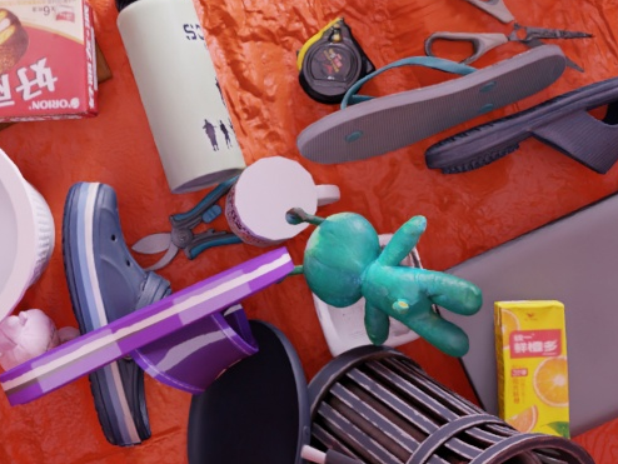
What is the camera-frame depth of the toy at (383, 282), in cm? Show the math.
Edge pixels: (292, 271), (482, 301)
Actual span parallel to the image plane ≈ 16.4 cm
Span in the image = √((482 - 292)² + (301 - 271)²) = 192 px
Focal length ≈ 1150 px
Depth = focal length × actual span / span in the image = 1150 × 16.4 / 192 = 98.2 cm
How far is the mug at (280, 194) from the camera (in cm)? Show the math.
Edge pixels: (235, 234), (308, 171)
Actual span parallel to the image plane ≈ 9.0 cm
Span in the image = √((308 - 235)² + (234 - 171)²) = 96 px
Depth = focal length × actual span / span in the image = 1150 × 9.0 / 96 = 107.8 cm
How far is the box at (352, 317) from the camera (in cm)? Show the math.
Edge pixels: (388, 234), (389, 346)
Actual span parallel to the image plane ≈ 10.3 cm
Span in the image = √((389 - 388)² + (346 - 234)²) = 112 px
Depth = focal length × actual span / span in the image = 1150 × 10.3 / 112 = 105.8 cm
